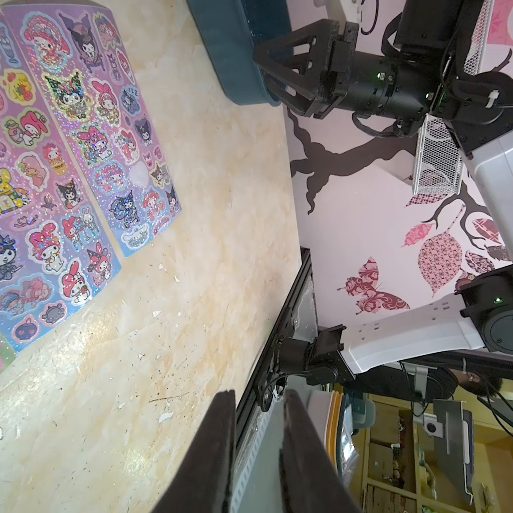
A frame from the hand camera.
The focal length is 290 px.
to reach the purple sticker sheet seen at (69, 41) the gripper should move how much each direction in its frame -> 12.6 cm to the left, 11.7 cm up and 17.2 cm forward
